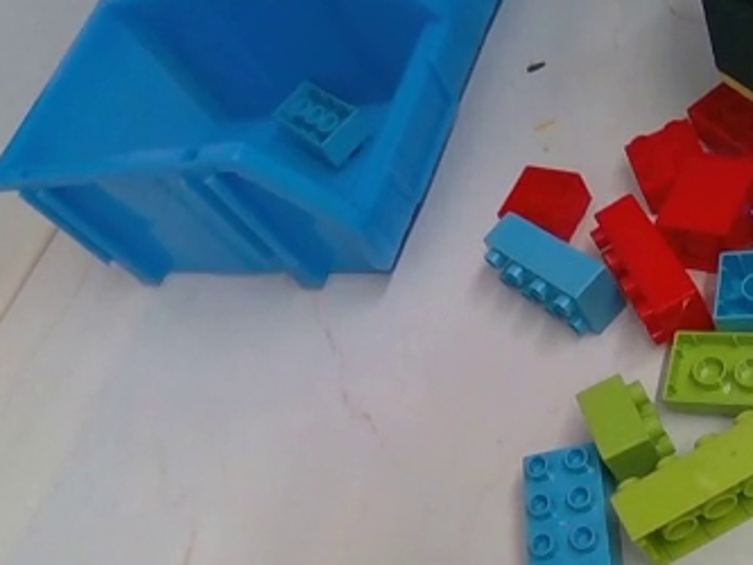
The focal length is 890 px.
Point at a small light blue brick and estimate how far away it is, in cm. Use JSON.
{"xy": [537, 263], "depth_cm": 39.0}
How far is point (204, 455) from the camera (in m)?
0.470
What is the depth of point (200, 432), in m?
0.482
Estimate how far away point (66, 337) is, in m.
0.591
